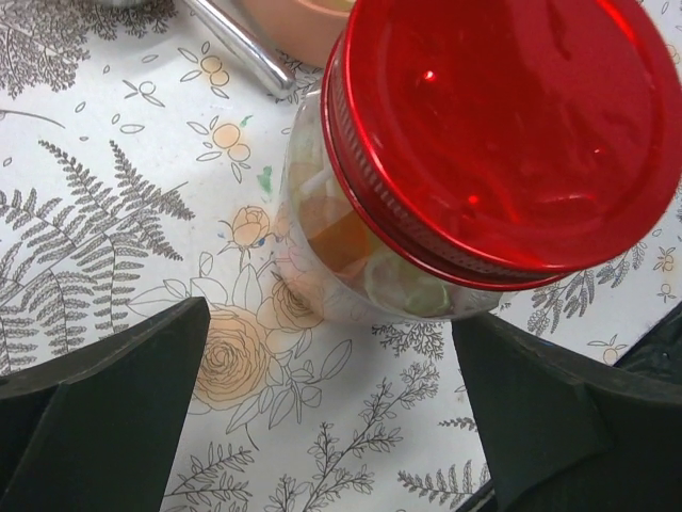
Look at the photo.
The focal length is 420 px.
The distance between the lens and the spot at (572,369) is 0.09 m.
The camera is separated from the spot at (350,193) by 0.07 m.
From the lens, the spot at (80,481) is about 0.08 m away.
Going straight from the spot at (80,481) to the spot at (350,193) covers 0.07 m.
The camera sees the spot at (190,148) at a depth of 0.19 m.
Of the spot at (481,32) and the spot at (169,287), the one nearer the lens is the spot at (481,32).
